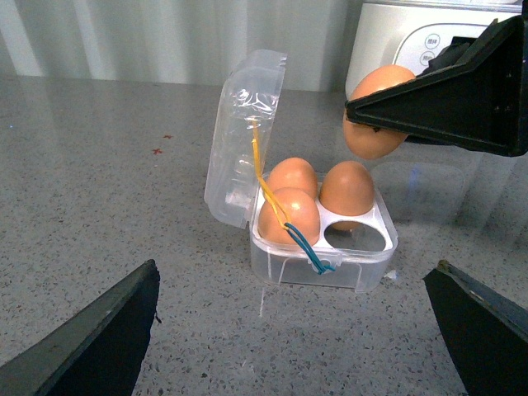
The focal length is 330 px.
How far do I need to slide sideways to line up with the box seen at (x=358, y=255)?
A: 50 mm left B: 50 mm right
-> B: 50 mm right
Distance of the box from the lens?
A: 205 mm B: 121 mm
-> A: 205 mm
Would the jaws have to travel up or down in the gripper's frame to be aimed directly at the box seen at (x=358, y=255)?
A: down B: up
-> A: down
